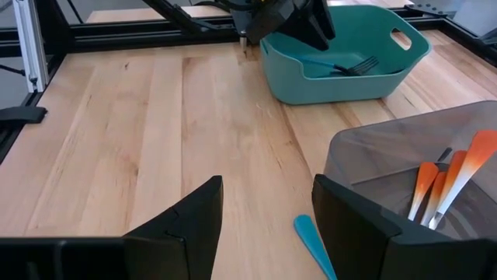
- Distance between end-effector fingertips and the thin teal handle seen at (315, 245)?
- Around 0.145 metres.
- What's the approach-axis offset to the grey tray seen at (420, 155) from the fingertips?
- Around 0.159 metres.
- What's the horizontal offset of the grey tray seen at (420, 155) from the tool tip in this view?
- Right 0.181 metres.
